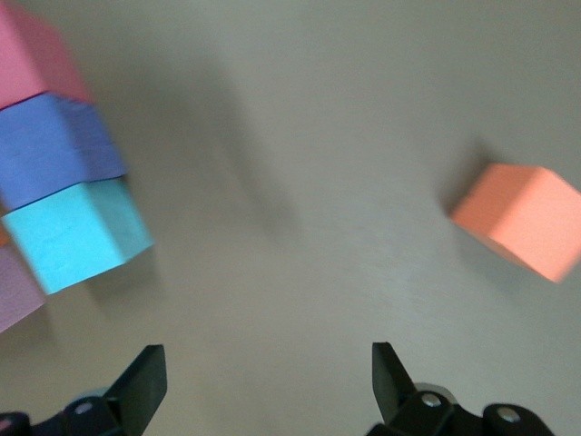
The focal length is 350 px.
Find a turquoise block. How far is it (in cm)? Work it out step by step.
Location: (85, 229)
Endpoints: (60, 191), (96, 274)
Size in pixels = sqrt((96 - 60)**2 + (274 - 191)**2) = 90 px
Actual size ~ 6.0 cm
Depth = focal length * actual size / size in pixels = 350 * 6.0 / 90 = 23.3 cm
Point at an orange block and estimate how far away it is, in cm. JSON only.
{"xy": [521, 211], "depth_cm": 24.5}
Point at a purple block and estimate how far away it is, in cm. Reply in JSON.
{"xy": [21, 295], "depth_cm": 28.4}
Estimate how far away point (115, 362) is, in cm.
31.6
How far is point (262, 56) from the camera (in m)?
0.274
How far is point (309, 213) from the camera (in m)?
0.297
